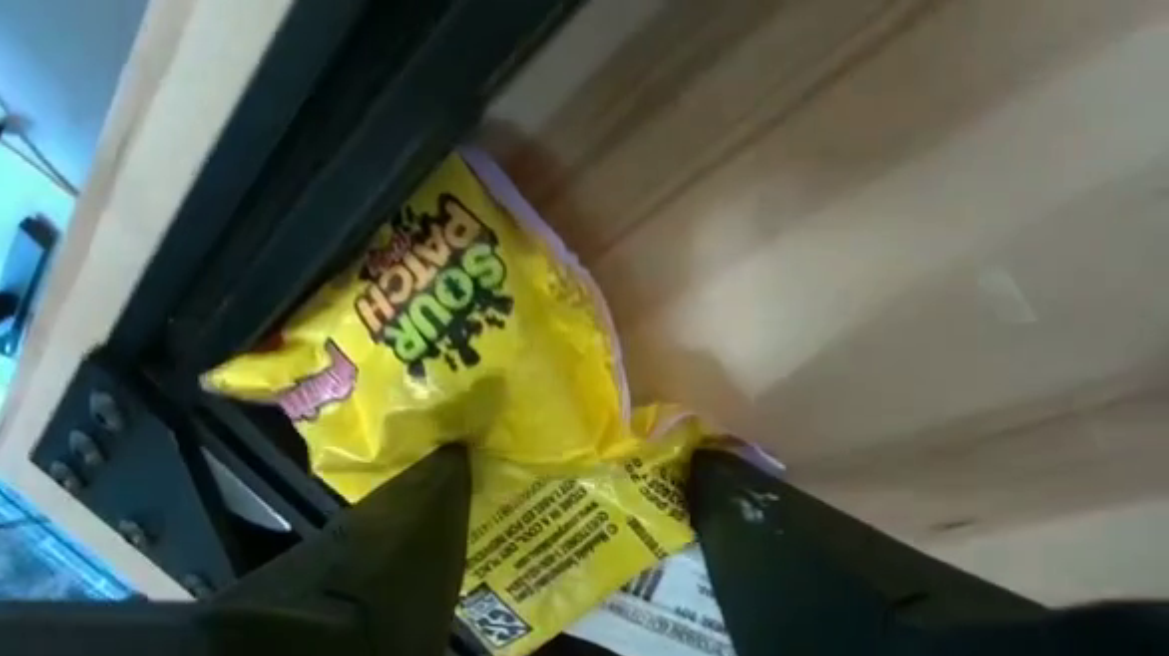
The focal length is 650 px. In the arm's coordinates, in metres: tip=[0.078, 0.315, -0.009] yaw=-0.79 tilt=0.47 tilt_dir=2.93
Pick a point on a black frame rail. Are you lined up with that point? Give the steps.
Black frame rail: at (382, 72)
Going straight down, the gripper lands at: (594, 477)
Gap right in the image ≈ -0.022 m
Gap up in the image ≈ 0.065 m
Image right, in the arm's axes = (cos(yaw), sin(yaw)) = (cos(-0.79), sin(-0.79)) = (0.704, -0.710)
Image up, in the arm's axes = (-sin(yaw), cos(yaw)) = (0.710, 0.704)
Move = gap right × image right + gap up × image up = -0.022 × (0.704, -0.710) + 0.065 × (0.710, 0.704) = (0.031, 0.061) m
Target = tip + move = (0.078, 0.315) + (0.031, 0.061) = (0.109, 0.376) m
Length of the move = √(0.031² + 0.061²) = 0.068 m
Lined up (within 0.02 m)? 0.068 ≥ 0.02, so no
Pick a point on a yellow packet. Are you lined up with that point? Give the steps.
Yellow packet: at (447, 347)
Going straight down, the gripper lands at: (594, 477)
Gap right in the image ≈ -0.016 m
Gap up in the image ≈ 0.032 m
Image right, in the arm's axes = (cos(yaw), sin(yaw)) = (cos(-0.79), sin(-0.79)) = (0.704, -0.710)
Image up, in the arm's axes = (-sin(yaw), cos(yaw)) = (0.710, 0.704)
Move = gap right × image right + gap up × image up = -0.016 × (0.704, -0.710) + 0.032 × (0.710, 0.704) = (0.011, 0.034) m
Target = tip + move = (0.078, 0.315) + (0.011, 0.034) = (0.089, 0.349) m
Length of the move = √(0.011² + 0.034²) = 0.036 m
Lined up (within 0.02 m)? 0.036 ≥ 0.02, so no
